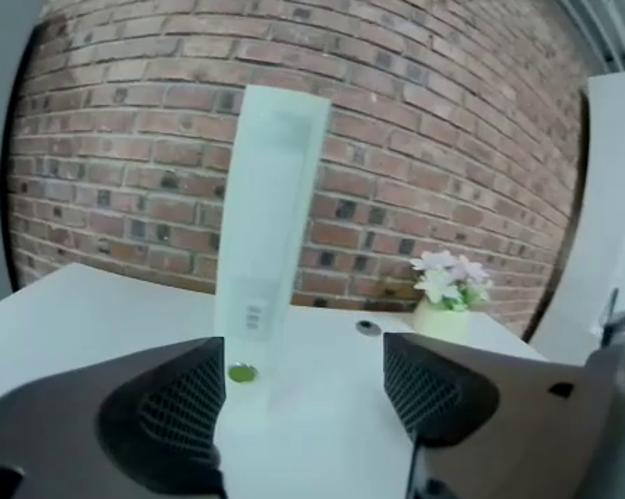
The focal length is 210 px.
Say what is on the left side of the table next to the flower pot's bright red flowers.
The flowers in the pot are not bright red but pale pink and white, and the pot stands toward the right side of the table.

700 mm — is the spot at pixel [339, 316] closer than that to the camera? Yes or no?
yes

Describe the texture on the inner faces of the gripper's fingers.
The inner faces of the gripper's fingers have a dark, ridged, grid-like texture.

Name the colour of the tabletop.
The tabletop is white.

